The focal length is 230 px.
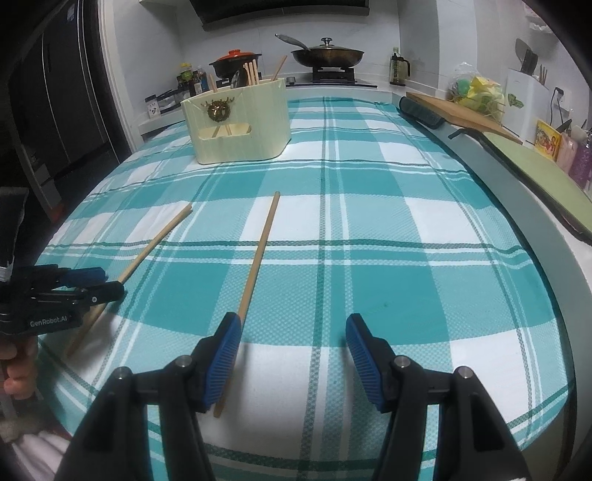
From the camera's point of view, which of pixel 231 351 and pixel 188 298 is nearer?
pixel 231 351

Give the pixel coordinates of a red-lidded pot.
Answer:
[235, 59]

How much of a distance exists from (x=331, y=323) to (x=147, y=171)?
472 mm

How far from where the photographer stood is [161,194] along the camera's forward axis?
0.307 meters

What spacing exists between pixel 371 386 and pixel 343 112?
63.6 cm

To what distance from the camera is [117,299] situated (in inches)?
6.55

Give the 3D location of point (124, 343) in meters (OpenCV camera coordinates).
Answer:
(-0.142, 0.074, 0.143)

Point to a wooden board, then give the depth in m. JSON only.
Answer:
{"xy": [459, 111], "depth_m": 0.326}

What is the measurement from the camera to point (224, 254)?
203mm

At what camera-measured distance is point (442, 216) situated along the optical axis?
21.0 cm

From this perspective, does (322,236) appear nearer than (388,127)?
Yes

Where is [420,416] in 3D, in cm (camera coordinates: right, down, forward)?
(3.6, 4.5, 4.4)

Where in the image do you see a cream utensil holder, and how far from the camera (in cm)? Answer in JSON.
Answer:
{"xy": [237, 122], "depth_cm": 29.0}

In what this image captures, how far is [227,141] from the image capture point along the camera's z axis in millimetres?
316

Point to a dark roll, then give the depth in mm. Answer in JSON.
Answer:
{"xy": [422, 111], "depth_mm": 388}

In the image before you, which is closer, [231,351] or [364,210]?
[231,351]

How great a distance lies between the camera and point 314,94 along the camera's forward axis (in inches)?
24.35

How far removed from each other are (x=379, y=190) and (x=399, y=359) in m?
0.223

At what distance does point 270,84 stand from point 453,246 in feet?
1.016

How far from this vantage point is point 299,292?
0.555 feet

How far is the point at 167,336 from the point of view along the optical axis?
14.9 centimetres

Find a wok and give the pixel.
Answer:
(328,54)
